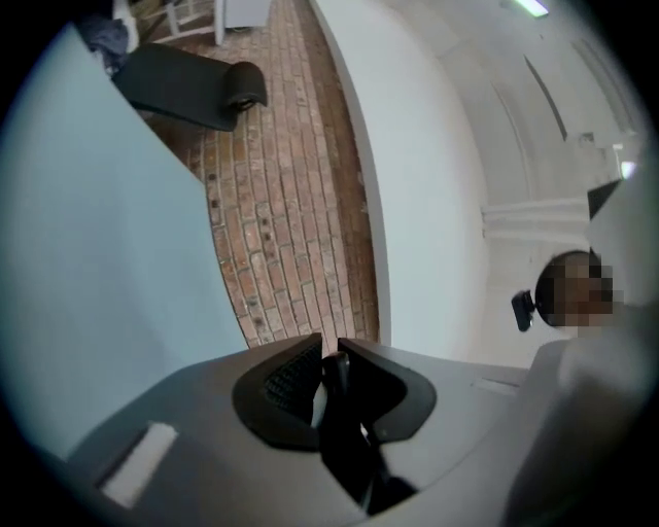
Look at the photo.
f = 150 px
Prompt: If I'm looking through this camera, how far away is the surface at x=355, y=157?
Response: 69.0 centimetres.

Prompt: Tell me the distance from the camera to the surface at x=268, y=144.
Response: 53.0 centimetres.

Prompt: Who's farther from the camera here, the surface at x=198, y=162 or the surface at x=461, y=207?
Response: The surface at x=461, y=207.

Prompt: Is the surface at x=311, y=167 more in the foreground than the surface at x=204, y=276?
Response: No.

